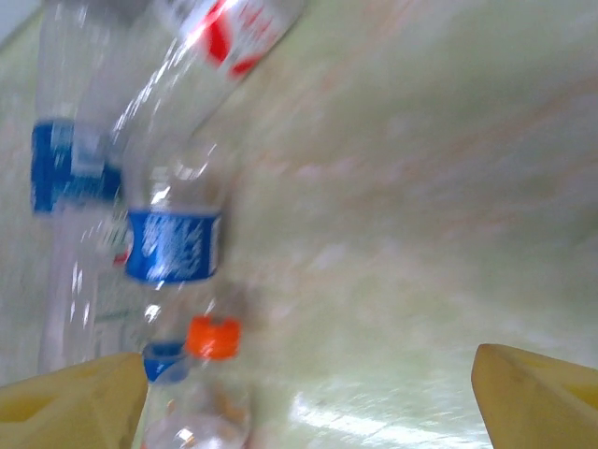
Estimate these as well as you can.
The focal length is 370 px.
From the camera's viewpoint, the closer of the red-white label located at (234, 23) and pixel (227, 239) is the red-white label located at (234, 23).
Depth comparison of pixel (177, 183) and pixel (426, 65): the farther is pixel (177, 183).
From the lens, pixel (453, 300) is about 0.181 meters away.
The estimated depth of the orange cap located at (213, 337) from the camera is 0.201 meters.
The depth at pixel (390, 207) is 0.202 meters.
